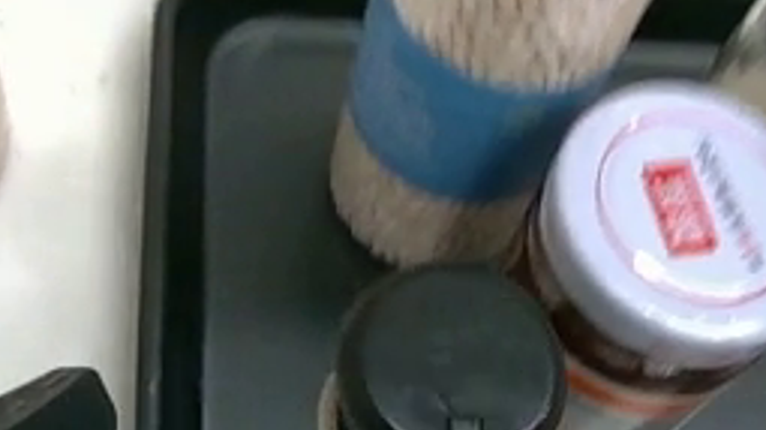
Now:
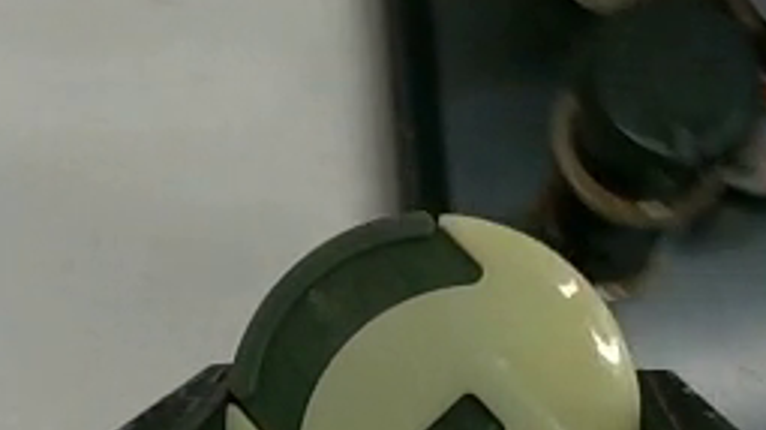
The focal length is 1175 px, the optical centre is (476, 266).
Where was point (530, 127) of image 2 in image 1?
[305, 385]
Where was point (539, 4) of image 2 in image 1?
[330, 246]
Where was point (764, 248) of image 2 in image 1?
out of view
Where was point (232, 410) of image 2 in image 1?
on the gripper
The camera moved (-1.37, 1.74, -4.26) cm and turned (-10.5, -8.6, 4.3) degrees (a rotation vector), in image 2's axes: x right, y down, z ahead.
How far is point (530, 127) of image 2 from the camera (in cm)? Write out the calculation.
Same point in image 1: (305, 385)
Lens distortion: small
Corrected for the turn = (305, 385) rotated by (10.5, 8.6, -4.3) degrees = (484, 174)
Shift in y = 174 − 127 = 47 px
Pixels from centre = 174 − 266 = -92 px
Depth = (focal length × move down − pixels from centre × move ahead) / shift = (1175 × 1.74 − (-92) × (-4.26)) / 47 = (2044.5 − 391.92) / 47 = 1652.58 / 47 = 35.2 cm
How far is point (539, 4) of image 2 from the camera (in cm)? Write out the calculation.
Same point in image 1: (330, 246)
Lens distortion: small
Corrected for the turn = (330, 246) rotated by (10.5, 8.6, -4.3) degrees = (497, 33)
Shift in x = 497 − 539 = -42 px
Pixels from centre = 497 − 476 = 21 px
Depth = (focal length × move right − pixels from centre × move ahead) / shift = (1175 × (-1.37) − 21 × (-4.26)) / (-42) = (-1609.75 − (-89.46)) / (-42) = -1520.29 / (-42) = 36.2 cm
